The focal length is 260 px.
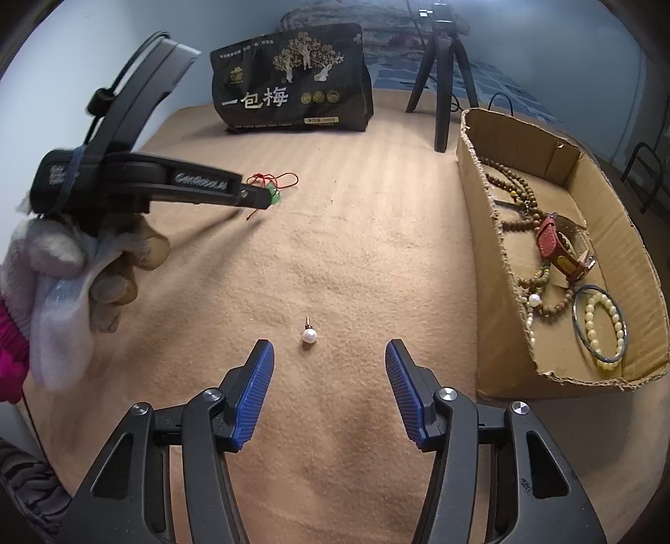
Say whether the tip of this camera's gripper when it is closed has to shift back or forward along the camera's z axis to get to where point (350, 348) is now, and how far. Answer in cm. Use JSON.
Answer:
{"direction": "forward", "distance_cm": 2.0}

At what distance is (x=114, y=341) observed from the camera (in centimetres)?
16.8

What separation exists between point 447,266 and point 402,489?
0.148 m

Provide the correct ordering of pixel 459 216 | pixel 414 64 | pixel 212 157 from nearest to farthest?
pixel 459 216 < pixel 212 157 < pixel 414 64

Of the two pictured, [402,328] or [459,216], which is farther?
[459,216]

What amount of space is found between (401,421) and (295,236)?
15.4 cm

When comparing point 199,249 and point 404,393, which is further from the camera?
point 199,249

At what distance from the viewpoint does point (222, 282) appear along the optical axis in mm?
186

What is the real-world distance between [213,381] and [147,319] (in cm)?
9.0

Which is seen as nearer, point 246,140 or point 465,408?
point 465,408

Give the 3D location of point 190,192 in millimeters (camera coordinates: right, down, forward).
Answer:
(-71, -44, 113)

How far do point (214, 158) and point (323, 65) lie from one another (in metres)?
0.193

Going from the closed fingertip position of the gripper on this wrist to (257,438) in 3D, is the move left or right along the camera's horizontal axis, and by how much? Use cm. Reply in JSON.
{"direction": "left", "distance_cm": 4.3}

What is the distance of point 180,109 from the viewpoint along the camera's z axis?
49.2 centimetres

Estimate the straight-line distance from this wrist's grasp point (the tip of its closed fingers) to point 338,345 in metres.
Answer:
0.022

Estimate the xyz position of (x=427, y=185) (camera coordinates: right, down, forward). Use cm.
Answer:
(9.4, -8.8, 22.2)

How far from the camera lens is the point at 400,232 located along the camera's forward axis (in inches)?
7.60

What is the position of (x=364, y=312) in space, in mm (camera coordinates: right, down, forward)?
(22, 21, 161)

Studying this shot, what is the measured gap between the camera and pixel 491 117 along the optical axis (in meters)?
0.191

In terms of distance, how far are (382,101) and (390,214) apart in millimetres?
298

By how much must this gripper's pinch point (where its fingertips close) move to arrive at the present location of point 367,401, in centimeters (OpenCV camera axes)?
(2.0, 3.2, 0.2)

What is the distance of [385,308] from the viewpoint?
160 millimetres

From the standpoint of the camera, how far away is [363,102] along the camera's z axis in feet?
0.870

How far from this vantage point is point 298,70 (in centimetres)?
25.5

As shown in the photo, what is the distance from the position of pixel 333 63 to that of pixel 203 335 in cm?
32.9

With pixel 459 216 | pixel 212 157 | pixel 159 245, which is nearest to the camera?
pixel 159 245

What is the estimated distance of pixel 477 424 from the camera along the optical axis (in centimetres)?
5.8
